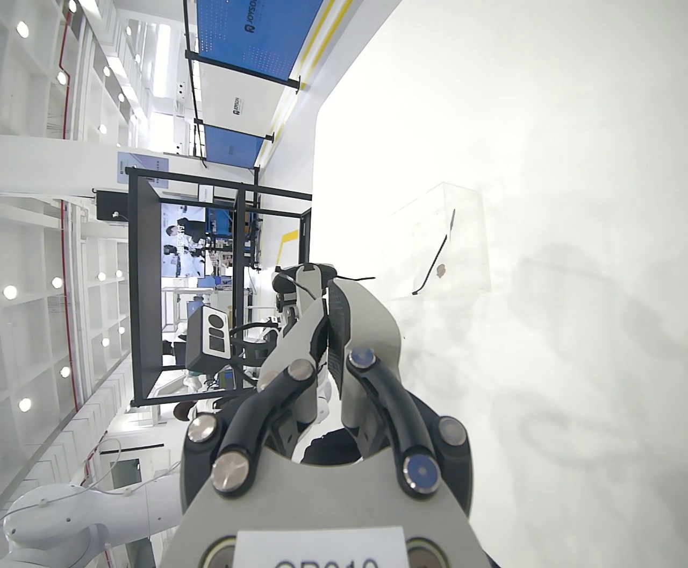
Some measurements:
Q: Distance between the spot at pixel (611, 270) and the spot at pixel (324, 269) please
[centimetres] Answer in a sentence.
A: The spot at pixel (611, 270) and the spot at pixel (324, 269) sit about 19.6 centimeters from each other.
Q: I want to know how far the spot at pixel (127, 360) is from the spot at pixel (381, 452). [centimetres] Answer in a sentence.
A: The vector from the spot at pixel (127, 360) to the spot at pixel (381, 452) has a length of 568.6 centimeters.
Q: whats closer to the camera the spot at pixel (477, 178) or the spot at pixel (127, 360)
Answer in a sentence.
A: Between the spot at pixel (477, 178) and the spot at pixel (127, 360), the one that comes first in depth is the spot at pixel (477, 178).
